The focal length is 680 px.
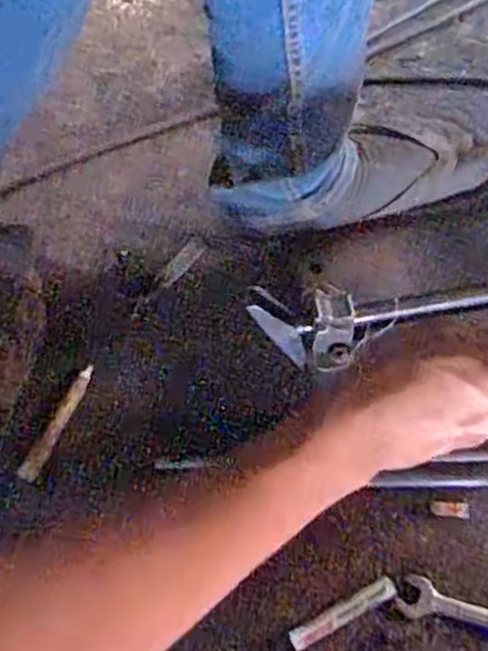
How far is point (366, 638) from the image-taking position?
59.2 centimetres

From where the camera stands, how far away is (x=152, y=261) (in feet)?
2.340

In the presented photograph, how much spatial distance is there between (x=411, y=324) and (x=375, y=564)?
21.8 centimetres

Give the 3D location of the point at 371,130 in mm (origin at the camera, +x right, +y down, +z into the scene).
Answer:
(115, -178, 604)

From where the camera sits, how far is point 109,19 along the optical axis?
800 mm

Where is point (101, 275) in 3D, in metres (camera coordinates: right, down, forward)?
(-0.149, -0.054, 0.709)

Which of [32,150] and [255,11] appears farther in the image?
[32,150]

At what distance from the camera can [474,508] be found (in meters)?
0.634

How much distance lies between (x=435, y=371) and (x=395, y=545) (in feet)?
1.079

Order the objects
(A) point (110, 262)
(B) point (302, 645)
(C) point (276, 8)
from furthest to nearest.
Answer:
(A) point (110, 262) > (B) point (302, 645) > (C) point (276, 8)

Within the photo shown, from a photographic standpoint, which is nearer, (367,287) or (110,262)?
(367,287)

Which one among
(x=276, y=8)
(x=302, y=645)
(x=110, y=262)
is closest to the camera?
(x=276, y=8)

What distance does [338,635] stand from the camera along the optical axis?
59.5 centimetres

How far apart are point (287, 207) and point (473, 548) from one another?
348 millimetres

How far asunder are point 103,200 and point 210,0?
1.175 feet

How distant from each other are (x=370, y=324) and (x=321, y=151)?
16.9 cm

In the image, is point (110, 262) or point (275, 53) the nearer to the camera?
point (275, 53)

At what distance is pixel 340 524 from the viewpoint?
0.641 metres

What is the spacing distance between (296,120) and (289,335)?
0.185 m

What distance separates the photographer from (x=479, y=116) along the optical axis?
0.729 m

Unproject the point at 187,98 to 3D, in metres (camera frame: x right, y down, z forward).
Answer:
(-0.065, -0.262, 0.765)

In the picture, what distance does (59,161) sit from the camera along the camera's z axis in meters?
0.746

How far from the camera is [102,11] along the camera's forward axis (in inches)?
31.66
